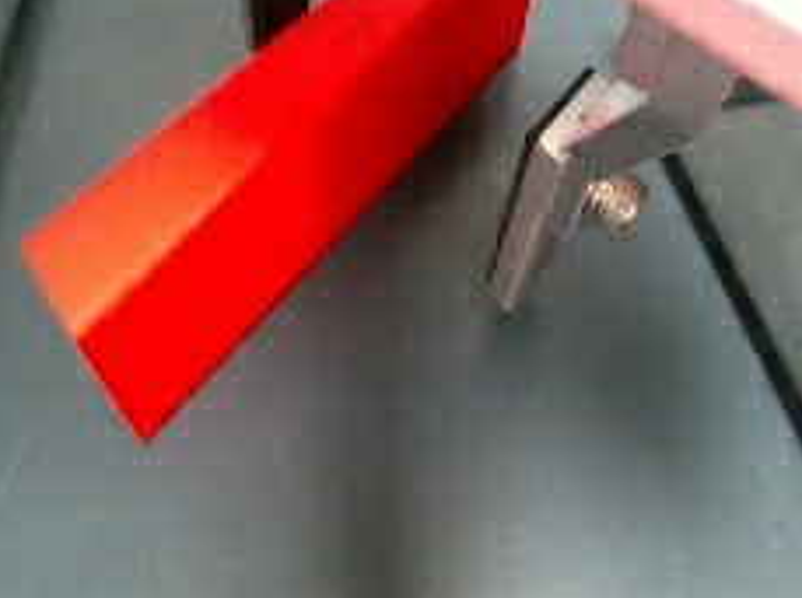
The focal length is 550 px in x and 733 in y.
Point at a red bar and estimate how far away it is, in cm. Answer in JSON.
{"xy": [176, 257], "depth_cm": 10.8}
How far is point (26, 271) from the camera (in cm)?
15.1
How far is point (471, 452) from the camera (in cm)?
12.3
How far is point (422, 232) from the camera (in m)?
0.152
